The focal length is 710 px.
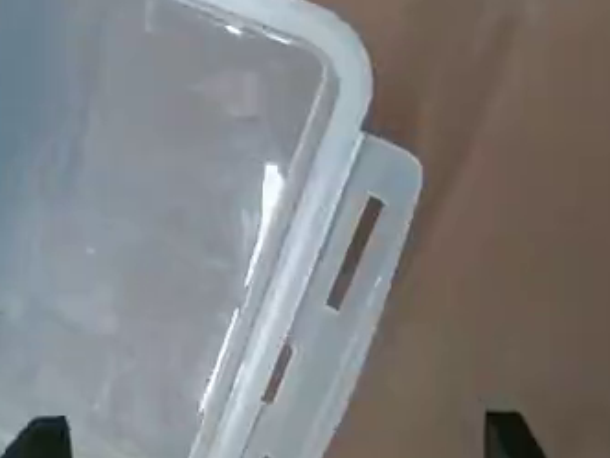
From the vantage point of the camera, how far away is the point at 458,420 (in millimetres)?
384

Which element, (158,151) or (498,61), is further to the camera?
(158,151)

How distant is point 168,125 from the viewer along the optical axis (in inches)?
12.87

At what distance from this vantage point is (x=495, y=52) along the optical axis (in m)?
0.301

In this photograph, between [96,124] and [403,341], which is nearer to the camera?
[96,124]

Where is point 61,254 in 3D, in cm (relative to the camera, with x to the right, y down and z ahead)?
(-12.0, 1.2, 35.6)

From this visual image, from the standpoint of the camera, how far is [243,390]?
0.290 meters

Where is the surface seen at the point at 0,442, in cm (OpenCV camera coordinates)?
(-15.3, 10.7, 37.1)

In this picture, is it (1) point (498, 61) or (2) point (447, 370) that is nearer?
(1) point (498, 61)

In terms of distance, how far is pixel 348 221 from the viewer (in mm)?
332

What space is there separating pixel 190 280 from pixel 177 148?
7.0cm

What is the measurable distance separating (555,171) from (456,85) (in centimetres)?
6.2

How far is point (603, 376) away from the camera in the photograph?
0.366 m

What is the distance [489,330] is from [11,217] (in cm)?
24.1

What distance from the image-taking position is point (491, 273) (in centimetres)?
34.6

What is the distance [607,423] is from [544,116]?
17.4 cm

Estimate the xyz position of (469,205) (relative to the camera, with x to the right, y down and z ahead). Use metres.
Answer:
(0.077, -0.011, 0.332)

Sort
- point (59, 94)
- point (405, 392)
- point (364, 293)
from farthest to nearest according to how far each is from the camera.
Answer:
point (405, 392), point (364, 293), point (59, 94)

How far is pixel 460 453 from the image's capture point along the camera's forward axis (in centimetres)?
39.4

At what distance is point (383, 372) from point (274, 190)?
11.4 cm

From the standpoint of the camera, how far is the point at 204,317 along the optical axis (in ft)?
1.211

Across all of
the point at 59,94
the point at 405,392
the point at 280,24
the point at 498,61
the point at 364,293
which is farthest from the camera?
the point at 405,392
